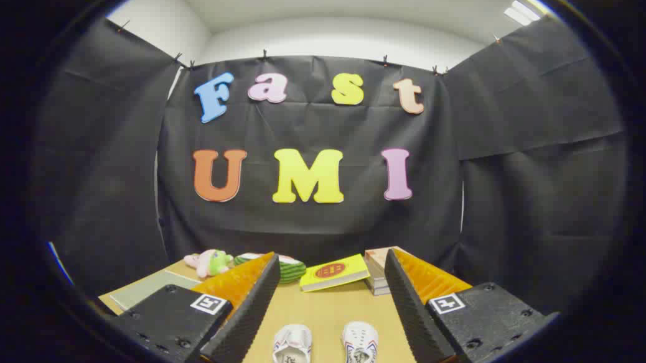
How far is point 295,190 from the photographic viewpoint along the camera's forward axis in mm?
994

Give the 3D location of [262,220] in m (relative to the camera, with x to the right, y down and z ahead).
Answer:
(-0.306, 0.226, 0.963)

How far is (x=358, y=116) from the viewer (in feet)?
3.29

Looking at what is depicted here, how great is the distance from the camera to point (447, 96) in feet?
3.32

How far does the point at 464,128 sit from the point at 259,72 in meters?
1.31

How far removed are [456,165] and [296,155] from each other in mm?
905

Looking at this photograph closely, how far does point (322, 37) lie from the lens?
105.4cm

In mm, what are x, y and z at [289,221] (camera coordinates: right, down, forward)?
(-169, 229, 970)

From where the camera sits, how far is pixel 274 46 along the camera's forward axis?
3.427ft

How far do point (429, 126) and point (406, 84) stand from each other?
332 mm

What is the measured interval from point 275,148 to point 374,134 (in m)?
0.52

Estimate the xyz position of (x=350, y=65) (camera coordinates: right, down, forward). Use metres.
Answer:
(0.158, -0.801, 1.009)

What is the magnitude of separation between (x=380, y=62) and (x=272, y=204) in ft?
3.82

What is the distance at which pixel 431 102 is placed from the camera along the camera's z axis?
0.97 meters

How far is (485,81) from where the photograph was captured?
726mm

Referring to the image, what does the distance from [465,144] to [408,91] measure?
50.2 centimetres

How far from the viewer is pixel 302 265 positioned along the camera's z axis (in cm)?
77.2

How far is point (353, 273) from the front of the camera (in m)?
0.66
